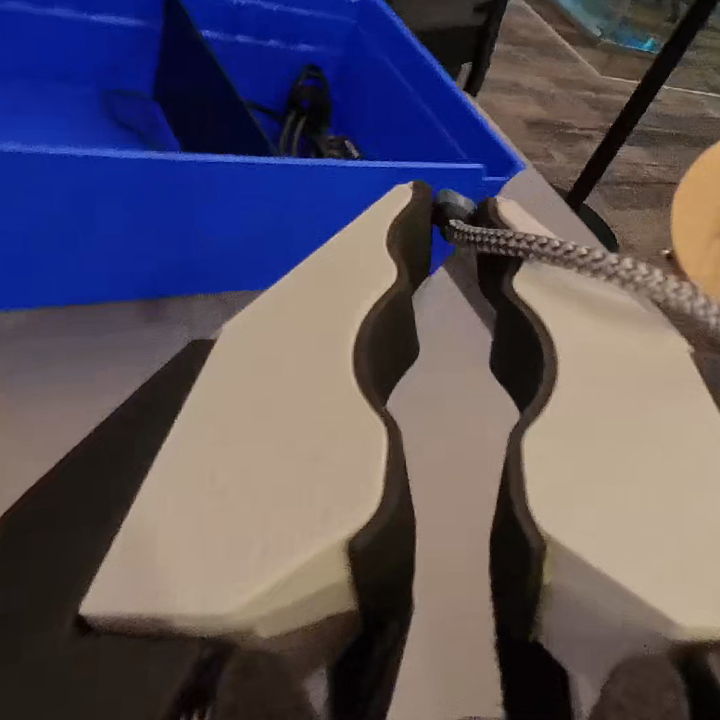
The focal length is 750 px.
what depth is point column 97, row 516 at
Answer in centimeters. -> It's 8 centimetres away.
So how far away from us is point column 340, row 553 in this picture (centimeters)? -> Depth: 7 centimetres.
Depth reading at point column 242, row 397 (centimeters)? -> Roughly 9 centimetres.
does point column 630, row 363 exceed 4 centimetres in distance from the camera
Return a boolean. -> true
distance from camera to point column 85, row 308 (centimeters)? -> Approximately 38 centimetres.
